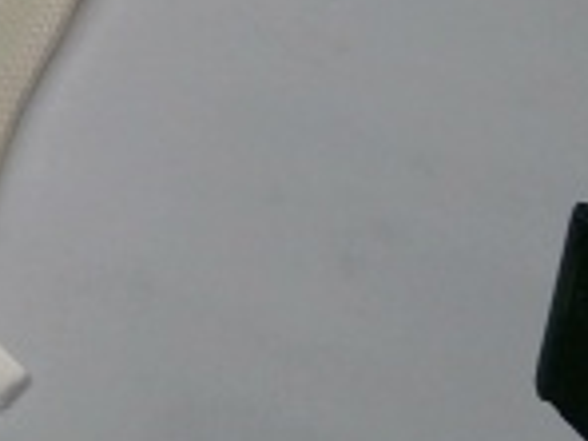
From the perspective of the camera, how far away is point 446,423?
0.696ft

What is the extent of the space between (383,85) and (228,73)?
0.173ft

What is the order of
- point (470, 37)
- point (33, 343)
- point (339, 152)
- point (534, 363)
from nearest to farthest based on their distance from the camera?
point (33, 343) < point (534, 363) < point (339, 152) < point (470, 37)

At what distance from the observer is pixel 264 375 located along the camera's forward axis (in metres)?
0.210

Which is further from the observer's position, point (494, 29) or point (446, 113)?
point (494, 29)

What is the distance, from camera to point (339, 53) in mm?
320

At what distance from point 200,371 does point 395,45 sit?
169mm

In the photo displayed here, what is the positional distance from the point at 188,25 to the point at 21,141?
0.090m

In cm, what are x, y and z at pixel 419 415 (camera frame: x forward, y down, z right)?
(21.2, 4.5, 2.7)

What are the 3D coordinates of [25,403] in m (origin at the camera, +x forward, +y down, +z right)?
(0.188, 0.042, -0.060)

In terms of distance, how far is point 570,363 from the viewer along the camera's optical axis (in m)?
0.103

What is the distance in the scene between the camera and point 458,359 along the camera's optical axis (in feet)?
0.745

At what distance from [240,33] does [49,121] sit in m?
0.087

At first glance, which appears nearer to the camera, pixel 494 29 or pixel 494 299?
pixel 494 299

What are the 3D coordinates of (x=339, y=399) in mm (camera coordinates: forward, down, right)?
(210, 42, 9)

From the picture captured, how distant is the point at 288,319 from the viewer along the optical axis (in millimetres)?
225

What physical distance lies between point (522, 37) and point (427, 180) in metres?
0.100

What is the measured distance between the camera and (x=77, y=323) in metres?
0.208

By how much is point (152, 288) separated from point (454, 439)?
0.078 metres

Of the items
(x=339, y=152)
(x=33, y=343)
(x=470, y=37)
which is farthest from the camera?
(x=470, y=37)

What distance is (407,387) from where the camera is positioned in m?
0.217

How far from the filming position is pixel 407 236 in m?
0.256

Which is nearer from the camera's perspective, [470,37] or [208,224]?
[208,224]
